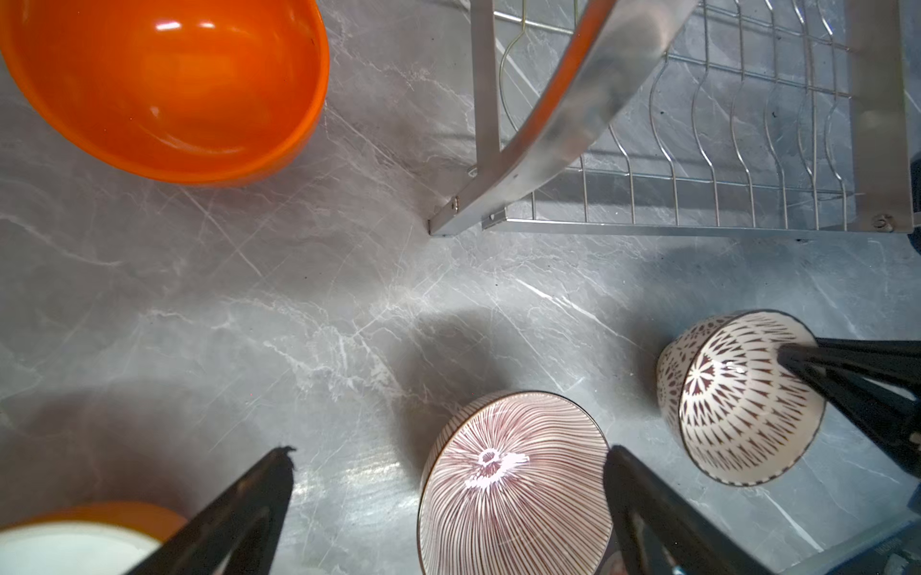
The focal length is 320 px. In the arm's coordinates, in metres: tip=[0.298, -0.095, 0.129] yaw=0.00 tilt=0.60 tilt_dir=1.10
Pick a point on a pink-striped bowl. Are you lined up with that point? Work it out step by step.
Pink-striped bowl: at (513, 508)
Spot straight below the gripper: (398, 377)
Offset right in the picture ≈ 0.072 m
Offset up in the picture ≈ -0.079 m
Picture right, in the arm's axes = (cos(yaw), sin(yaw)) = (cos(0.00), sin(0.00)) = (1.000, 0.000)
Picture up, in the arm's axes = (-sin(yaw), cos(yaw)) = (0.000, 1.000)
Move = offset right × picture right + offset up × picture up = 0.072 × (1.000, 0.000) + (-0.079) × (0.000, 1.000) = (0.072, -0.079) m
Target = tip + move = (0.298, -0.095) + (0.072, -0.079) = (0.370, -0.174) m
Distance to move = √(0.072² + (-0.079)²) = 0.107 m
Lined up (within 0.02 m)? 0.107 ≥ 0.02, so no
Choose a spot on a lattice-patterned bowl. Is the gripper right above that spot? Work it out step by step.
Lattice-patterned bowl: at (743, 414)
Spot straight below the gripper: (398, 377)
Offset right in the picture ≈ 0.259 m
Offset up in the picture ≈ -0.037 m
Picture right, in the arm's axes = (cos(yaw), sin(yaw)) = (cos(0.00), sin(0.00)) = (1.000, 0.000)
Picture up, in the arm's axes = (-sin(yaw), cos(yaw)) = (0.000, 1.000)
Move = offset right × picture right + offset up × picture up = 0.259 × (1.000, 0.000) + (-0.037) × (0.000, 1.000) = (0.259, -0.037) m
Target = tip + move = (0.298, -0.095) + (0.259, -0.037) = (0.557, -0.132) m
Distance to move = √(0.259² + (-0.037)²) = 0.262 m
Lined up (within 0.02 m)? 0.262 ≥ 0.02, so no
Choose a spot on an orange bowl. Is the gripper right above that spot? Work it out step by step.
Orange bowl: at (183, 88)
Spot straight below the gripper: (398, 377)
Offset right in the picture ≈ -0.107 m
Offset up in the picture ≈ 0.143 m
Picture right, in the arm's axes = (cos(yaw), sin(yaw)) = (cos(0.00), sin(0.00)) = (1.000, 0.000)
Picture up, in the arm's axes = (-sin(yaw), cos(yaw)) = (0.000, 1.000)
Move = offset right × picture right + offset up × picture up = -0.107 × (1.000, 0.000) + 0.143 × (0.000, 1.000) = (-0.107, 0.143) m
Target = tip + move = (0.298, -0.095) + (-0.107, 0.143) = (0.191, 0.048) m
Distance to move = √((-0.107)² + 0.143²) = 0.179 m
Lined up (within 0.02 m)? 0.179 ≥ 0.02, so no
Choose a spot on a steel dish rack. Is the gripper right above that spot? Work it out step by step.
Steel dish rack: at (756, 138)
Spot straight below the gripper: (398, 377)
Offset right in the picture ≈ 0.339 m
Offset up in the picture ≈ 0.188 m
Picture right, in the arm's axes = (cos(yaw), sin(yaw)) = (cos(0.00), sin(0.00)) = (1.000, 0.000)
Picture up, in the arm's axes = (-sin(yaw), cos(yaw)) = (0.000, 1.000)
Move = offset right × picture right + offset up × picture up = 0.339 × (1.000, 0.000) + 0.188 × (0.000, 1.000) = (0.339, 0.188) m
Target = tip + move = (0.298, -0.095) + (0.339, 0.188) = (0.637, 0.093) m
Distance to move = √(0.339² + 0.188²) = 0.388 m
Lined up (within 0.02 m)? 0.388 ≥ 0.02, so no
